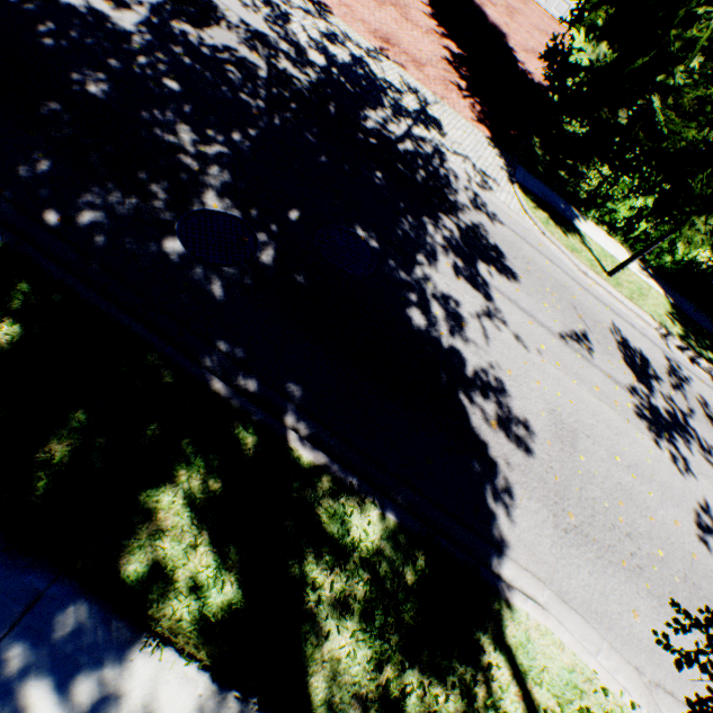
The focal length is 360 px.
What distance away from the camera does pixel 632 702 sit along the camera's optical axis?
173 inches

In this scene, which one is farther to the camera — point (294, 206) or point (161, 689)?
point (294, 206)

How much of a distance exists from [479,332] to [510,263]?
2852mm

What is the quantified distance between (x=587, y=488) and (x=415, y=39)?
15.5 meters

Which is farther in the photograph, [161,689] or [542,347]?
[542,347]

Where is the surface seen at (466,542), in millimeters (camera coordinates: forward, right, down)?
(4678, 1429, 2405)

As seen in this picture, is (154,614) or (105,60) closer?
(154,614)

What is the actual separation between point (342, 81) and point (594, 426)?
10.3 metres

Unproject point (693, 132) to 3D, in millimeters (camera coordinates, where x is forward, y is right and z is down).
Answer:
(10430, 9787, -6519)

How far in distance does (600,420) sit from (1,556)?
870 centimetres

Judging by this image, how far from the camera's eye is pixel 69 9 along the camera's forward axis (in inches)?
253

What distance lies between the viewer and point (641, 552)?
5818mm

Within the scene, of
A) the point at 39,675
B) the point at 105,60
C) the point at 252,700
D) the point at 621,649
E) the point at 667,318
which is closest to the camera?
the point at 39,675

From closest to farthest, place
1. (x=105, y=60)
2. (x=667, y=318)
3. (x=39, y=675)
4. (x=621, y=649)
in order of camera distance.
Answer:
(x=39, y=675), (x=621, y=649), (x=105, y=60), (x=667, y=318)

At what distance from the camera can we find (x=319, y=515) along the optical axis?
393 centimetres

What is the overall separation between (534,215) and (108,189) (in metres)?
10.2

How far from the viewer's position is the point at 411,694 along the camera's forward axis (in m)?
3.53

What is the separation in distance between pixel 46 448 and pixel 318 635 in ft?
10.0

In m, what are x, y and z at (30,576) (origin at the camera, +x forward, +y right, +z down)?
(2.86, -2.57, 1.74)

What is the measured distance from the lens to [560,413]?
668cm

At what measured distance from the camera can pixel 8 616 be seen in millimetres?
2715

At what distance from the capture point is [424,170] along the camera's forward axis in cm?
900

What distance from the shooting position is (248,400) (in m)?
4.26
